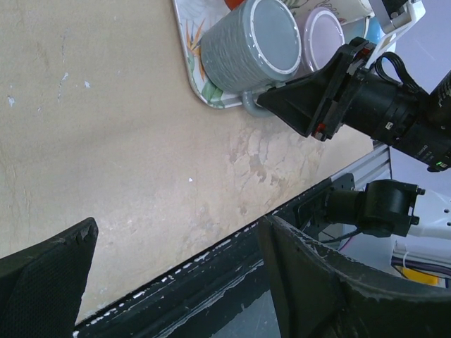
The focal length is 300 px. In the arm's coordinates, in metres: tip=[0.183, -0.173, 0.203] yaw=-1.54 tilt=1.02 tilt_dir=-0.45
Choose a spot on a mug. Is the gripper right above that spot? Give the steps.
Mug: at (250, 46)
Where the gripper would land: (73, 199)
Error right in the picture ≈ 0.150 m
Error up in the picture ≈ 0.162 m
Picture right, in the arm's axes = (cos(yaw), sin(yaw)) = (cos(-1.54), sin(-1.54)) = (0.031, -1.000)
Picture up, in the arm's axes = (-sin(yaw), cos(yaw)) = (1.000, 0.031)
Move = error right × picture right + error up × picture up = 0.150 × (0.031, -1.000) + 0.162 × (1.000, 0.031) = (0.167, -0.145) m
Goal = tip + move = (0.183, -0.173) + (0.167, -0.145) = (0.350, -0.318) m
Distance to move = √(0.167² + (-0.145)²) = 0.221 m
Lined up (within 0.02 m)? 0.221 ≥ 0.02, so no
